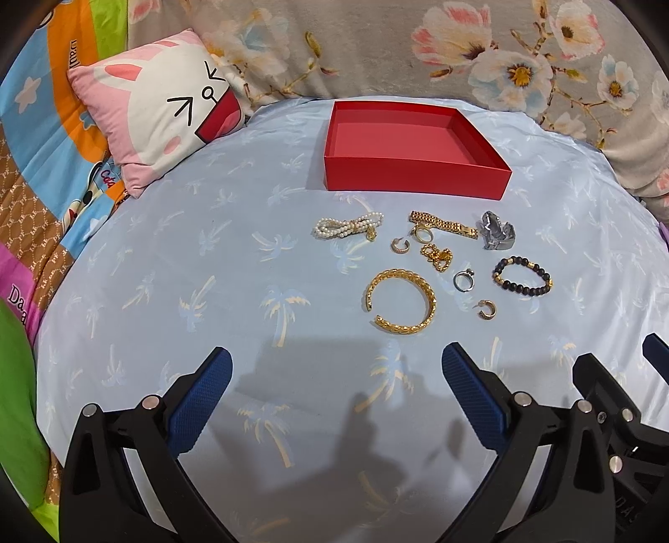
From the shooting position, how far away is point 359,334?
7.62 inches

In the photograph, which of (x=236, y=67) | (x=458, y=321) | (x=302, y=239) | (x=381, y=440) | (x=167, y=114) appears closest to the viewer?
(x=381, y=440)

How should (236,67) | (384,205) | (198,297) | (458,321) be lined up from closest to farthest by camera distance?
(458,321) < (198,297) < (384,205) < (236,67)

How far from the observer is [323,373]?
0.176 metres

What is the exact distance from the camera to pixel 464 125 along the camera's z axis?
366 mm

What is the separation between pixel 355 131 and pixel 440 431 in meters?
0.459

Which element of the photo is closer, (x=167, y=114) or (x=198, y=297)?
(x=198, y=297)

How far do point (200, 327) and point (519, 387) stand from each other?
0.895 feet

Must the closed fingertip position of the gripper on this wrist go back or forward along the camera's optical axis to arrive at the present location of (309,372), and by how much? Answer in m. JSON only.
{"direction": "forward", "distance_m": 0.046}

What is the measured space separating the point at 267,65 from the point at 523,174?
59.9 cm

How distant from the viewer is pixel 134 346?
0.614 ft

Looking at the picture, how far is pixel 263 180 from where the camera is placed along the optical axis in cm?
33.8

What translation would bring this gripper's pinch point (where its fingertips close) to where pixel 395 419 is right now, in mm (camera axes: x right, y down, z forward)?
(42, 66, 21)

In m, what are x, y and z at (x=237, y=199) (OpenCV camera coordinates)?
(-0.128, -0.096, 0.315)

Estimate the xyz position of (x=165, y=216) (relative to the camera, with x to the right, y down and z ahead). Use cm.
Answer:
(-24.5, -8.0, 31.0)

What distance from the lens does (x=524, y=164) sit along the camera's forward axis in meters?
0.349

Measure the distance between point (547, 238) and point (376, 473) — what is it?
1.058 ft

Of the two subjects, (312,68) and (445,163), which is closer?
(445,163)

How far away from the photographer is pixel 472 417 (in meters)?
0.075

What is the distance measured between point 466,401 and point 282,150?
430 mm

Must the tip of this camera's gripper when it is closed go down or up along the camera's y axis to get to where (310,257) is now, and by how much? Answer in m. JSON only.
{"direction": "up", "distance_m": 0.048}

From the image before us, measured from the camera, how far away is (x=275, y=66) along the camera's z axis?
46.0 centimetres

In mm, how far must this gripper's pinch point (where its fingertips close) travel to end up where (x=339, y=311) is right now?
77

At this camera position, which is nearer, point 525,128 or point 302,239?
point 302,239

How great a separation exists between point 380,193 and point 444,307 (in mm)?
165

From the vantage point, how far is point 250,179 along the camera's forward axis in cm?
34.3

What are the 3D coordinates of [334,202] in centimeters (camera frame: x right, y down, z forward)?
(0.0, -8.1, 29.6)
